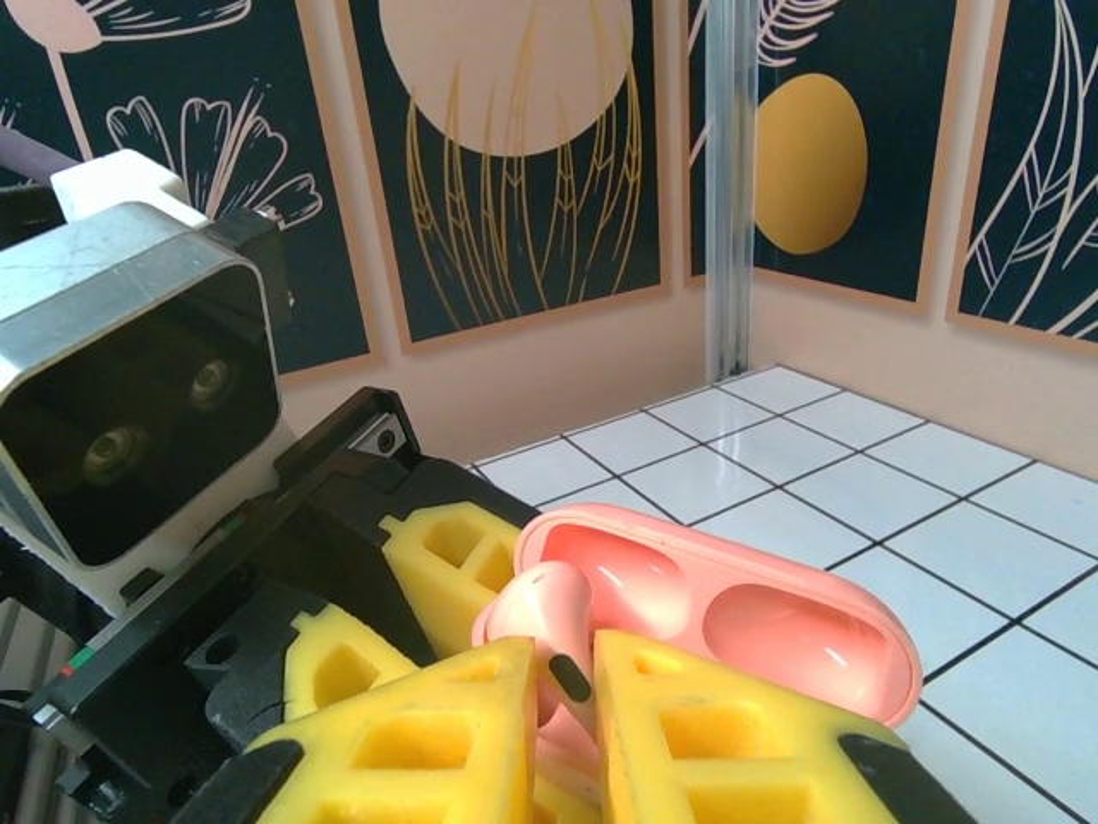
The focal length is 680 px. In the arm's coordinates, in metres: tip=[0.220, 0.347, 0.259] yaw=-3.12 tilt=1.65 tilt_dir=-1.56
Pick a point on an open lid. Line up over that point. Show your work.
Open lid: pixel (755, 618)
Going straight down, the gripper lands at: (563, 669)
Error right in the image ≈ 0.028 m
Error up in the image ≈ 0.008 m
Image right, in the arm's axes = (cos(yaw), sin(yaw)) = (cos(-3.12), sin(-3.12)) = (-1.000, -0.022)
Image up, in the arm's axes = (-sin(yaw), cos(yaw)) = (0.022, -1.000)
Move = error right × image right + error up × image up = 0.028 × (-1.000, -0.022) + 0.008 × (0.022, -1.000) = (-0.028, -0.009) m
Target = tip + move = (0.220, 0.347) + (-0.028, -0.009) = (0.192, 0.338) m
Distance to move = √((-0.028)² + (-0.009)²) = 0.029 m
Already lined up (within 0.02 m)? 0.029 ≥ 0.02, so no
